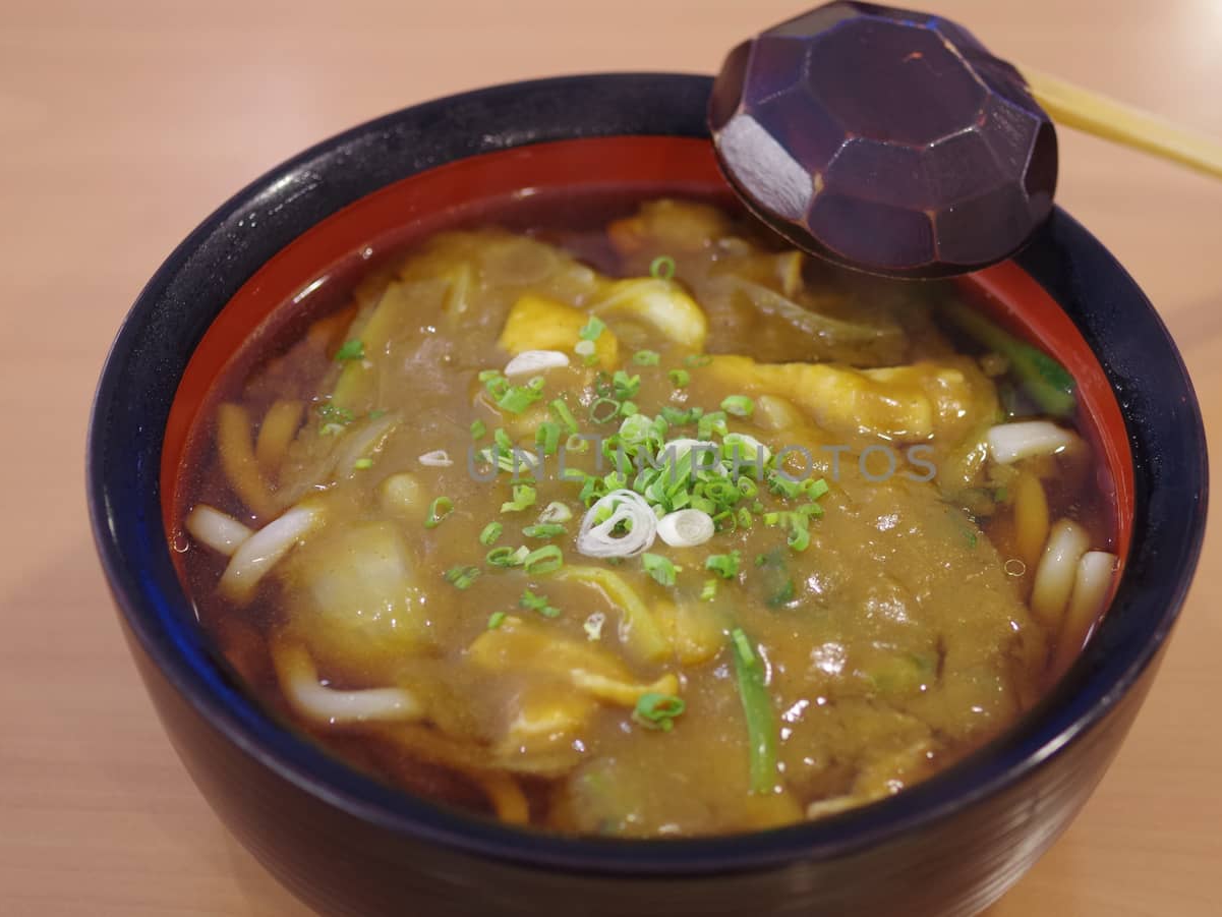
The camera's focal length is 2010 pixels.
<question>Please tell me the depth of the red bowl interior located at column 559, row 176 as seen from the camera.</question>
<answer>41 cm from the camera.</answer>
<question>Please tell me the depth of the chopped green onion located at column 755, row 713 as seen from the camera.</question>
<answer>32 cm from the camera.</answer>
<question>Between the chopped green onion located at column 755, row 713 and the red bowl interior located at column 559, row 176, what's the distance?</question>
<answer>That's roughly 14 cm.</answer>
